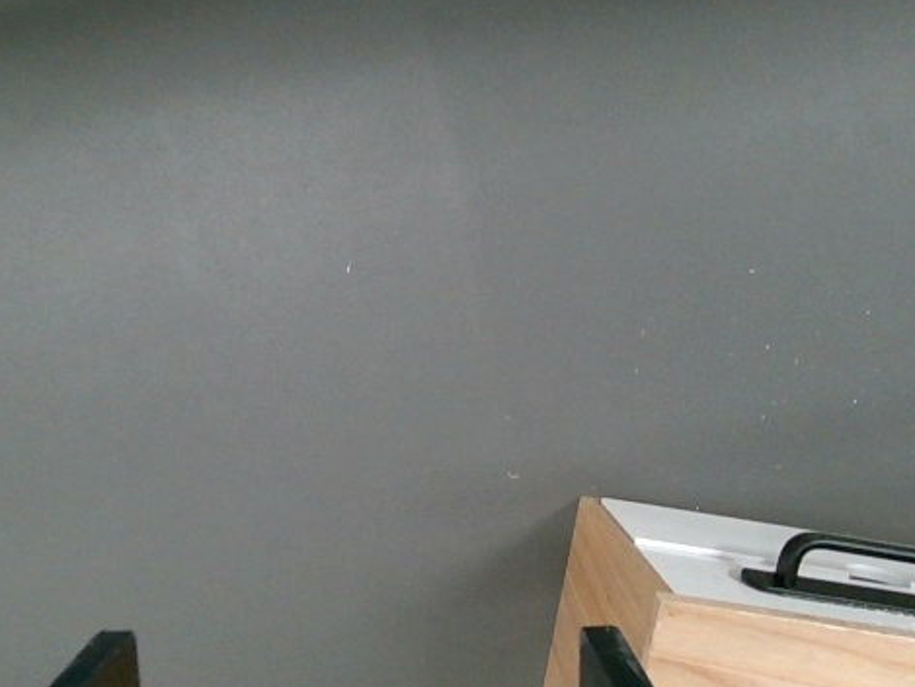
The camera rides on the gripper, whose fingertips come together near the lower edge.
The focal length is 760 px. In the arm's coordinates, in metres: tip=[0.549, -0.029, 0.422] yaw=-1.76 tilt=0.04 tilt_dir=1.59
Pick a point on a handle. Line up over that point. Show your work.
Handle: pixel (904, 572)
Spot straight below the gripper: (419, 420)
Gap right in the image ≈ 0.285 m
Gap up in the image ≈ -0.073 m
Image right, in the arm's axes = (cos(yaw), sin(yaw)) = (cos(-1.76), sin(-1.76)) = (-0.188, -0.982)
Image up, in the arm's axes = (-sin(yaw), cos(yaw)) = (0.982, -0.188)
Move = gap right * image right + gap up * image up = 0.285 * (-0.188, -0.982) + (-0.073) * (0.982, -0.188) = (-0.125, -0.266) m
Target = tip + move = (0.549, -0.029) + (-0.125, -0.266) = (0.424, -0.295) m
Length of the move = sqrt((-0.125)^2 + (-0.266)^2) = 0.294 m
Lined up before the move (within 0.02 m)? 0.294 >= 0.02, so no
